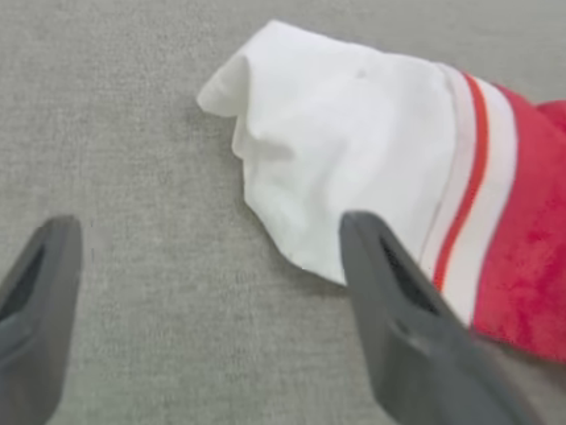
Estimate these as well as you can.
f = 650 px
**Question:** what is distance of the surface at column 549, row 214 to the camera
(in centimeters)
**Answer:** Approx. 18.9 cm.

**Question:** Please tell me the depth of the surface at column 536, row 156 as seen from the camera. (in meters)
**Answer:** Approx. 0.186 m.

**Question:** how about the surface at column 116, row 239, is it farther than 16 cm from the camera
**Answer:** Yep.

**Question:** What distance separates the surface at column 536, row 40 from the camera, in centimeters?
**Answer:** Approx. 31.8 cm.

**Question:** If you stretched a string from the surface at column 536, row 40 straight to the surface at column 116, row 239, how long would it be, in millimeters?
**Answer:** Approx. 225 mm.

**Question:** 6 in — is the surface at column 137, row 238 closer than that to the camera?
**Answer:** Nope.

